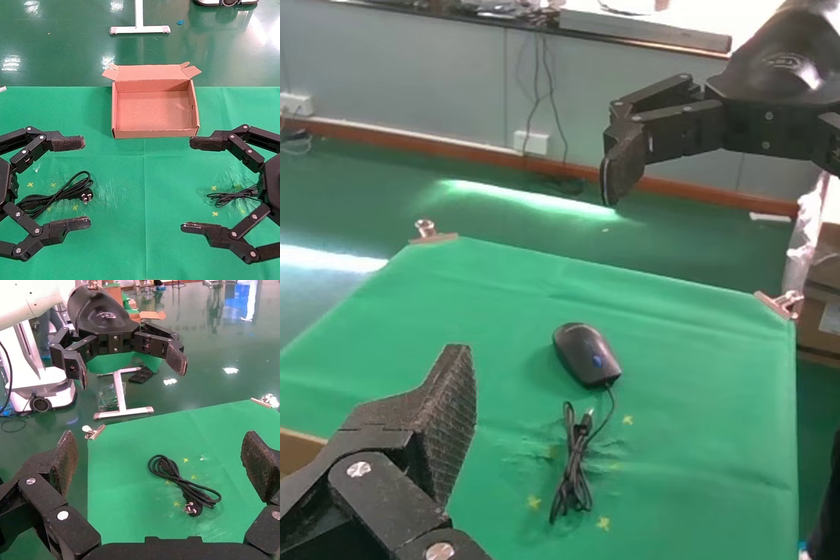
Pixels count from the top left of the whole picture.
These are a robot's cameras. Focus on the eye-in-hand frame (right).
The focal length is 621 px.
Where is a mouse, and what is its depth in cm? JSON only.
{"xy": [587, 356], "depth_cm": 72.5}
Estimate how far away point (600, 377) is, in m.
0.707
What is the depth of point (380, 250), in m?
2.474
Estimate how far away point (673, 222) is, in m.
2.934
